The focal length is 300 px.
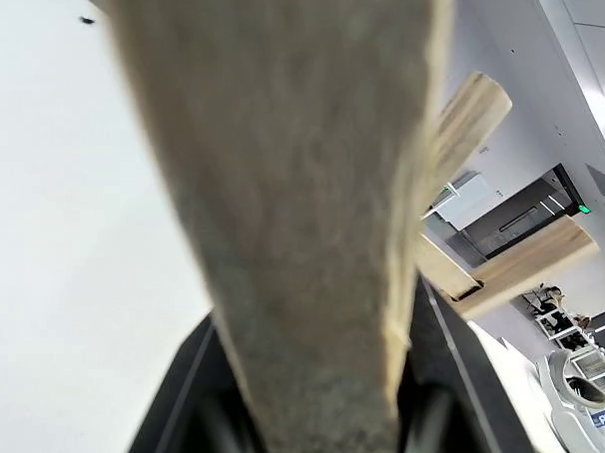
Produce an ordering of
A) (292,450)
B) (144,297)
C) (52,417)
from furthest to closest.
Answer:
(144,297), (52,417), (292,450)

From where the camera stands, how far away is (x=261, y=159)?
0.044 meters

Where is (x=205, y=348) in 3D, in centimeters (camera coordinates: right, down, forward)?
(-2.0, 2.5, 6.1)

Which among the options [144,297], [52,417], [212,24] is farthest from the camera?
[144,297]

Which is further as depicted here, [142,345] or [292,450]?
[142,345]

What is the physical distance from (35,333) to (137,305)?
54mm

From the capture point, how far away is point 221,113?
0.042 metres

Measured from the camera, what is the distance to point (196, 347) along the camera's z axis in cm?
6.2

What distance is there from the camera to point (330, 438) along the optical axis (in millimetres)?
58

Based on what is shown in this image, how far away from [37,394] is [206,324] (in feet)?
0.458

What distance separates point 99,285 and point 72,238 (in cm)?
3.7

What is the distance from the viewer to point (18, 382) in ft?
0.452

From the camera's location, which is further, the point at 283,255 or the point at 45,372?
the point at 45,372

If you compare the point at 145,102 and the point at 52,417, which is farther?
the point at 52,417

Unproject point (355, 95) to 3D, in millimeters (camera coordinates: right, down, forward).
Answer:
(7, -18, 41)

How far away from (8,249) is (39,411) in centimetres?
9.1

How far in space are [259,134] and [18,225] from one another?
21.6 cm

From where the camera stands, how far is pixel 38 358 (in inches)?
5.87

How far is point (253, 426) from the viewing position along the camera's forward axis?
0.193 feet

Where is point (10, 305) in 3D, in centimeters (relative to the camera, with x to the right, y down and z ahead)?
(-15.0, 4.1, 15.5)

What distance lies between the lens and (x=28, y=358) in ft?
0.480

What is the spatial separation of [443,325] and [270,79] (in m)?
0.056

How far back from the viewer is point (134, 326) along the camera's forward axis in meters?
0.191
